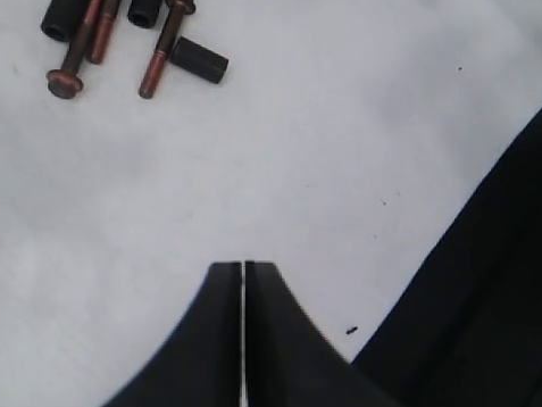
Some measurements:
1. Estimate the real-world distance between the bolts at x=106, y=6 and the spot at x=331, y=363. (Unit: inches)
Roughly 11.7 inches.
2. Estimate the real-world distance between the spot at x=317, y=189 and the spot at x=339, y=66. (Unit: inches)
Roughly 3.6 inches.
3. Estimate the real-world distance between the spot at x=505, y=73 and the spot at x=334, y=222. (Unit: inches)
Roughly 7.8 inches.
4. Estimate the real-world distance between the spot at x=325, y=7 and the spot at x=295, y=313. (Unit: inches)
Roughly 13.3 inches.
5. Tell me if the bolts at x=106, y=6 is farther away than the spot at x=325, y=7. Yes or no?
No.
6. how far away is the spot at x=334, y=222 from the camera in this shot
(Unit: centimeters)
Roughly 36.9 centimeters.
